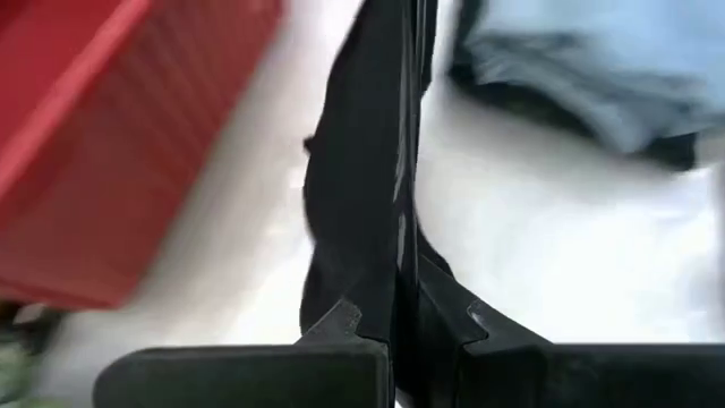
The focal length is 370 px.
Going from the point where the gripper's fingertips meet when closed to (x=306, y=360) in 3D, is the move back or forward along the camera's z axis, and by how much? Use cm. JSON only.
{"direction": "back", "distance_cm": 7.4}

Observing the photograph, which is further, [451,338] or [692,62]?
[692,62]

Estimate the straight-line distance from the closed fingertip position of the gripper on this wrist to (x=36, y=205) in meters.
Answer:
0.287

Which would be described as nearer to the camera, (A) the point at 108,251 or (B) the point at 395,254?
(B) the point at 395,254

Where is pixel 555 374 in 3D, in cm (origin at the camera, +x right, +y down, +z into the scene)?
(1.8, 1.6, 3.5)

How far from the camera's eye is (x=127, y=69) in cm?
29.6

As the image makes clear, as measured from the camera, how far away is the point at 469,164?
1.584 ft

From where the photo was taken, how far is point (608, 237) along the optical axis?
0.437 meters

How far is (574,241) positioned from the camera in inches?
17.15

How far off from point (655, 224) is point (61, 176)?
23.84 inches

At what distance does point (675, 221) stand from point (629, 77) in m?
0.186

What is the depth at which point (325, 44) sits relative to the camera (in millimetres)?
577

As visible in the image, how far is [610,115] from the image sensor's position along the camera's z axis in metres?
0.443

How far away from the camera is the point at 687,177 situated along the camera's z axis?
46.8 cm

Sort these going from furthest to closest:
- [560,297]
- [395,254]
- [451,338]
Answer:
[560,297] > [395,254] > [451,338]

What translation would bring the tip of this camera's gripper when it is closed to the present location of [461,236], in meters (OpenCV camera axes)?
(0.105, 0.016, 0.332)

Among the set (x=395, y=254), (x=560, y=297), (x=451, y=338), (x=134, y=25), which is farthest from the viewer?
(x=560, y=297)

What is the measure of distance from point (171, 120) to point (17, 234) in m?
0.169

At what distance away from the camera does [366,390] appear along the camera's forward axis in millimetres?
36

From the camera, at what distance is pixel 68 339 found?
399 mm

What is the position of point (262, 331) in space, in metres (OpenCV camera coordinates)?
(-0.113, 0.136, 0.400)

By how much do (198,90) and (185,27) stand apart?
0.072m

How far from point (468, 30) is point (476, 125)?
0.123m

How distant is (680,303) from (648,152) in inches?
7.55

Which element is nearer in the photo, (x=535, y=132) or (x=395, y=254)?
(x=395, y=254)

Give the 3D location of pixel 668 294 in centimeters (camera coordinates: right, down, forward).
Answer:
(34.1, 9.7, 40.8)

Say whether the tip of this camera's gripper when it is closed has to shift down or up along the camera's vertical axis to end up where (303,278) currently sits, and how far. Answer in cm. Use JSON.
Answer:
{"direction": "down", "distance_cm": 6.3}
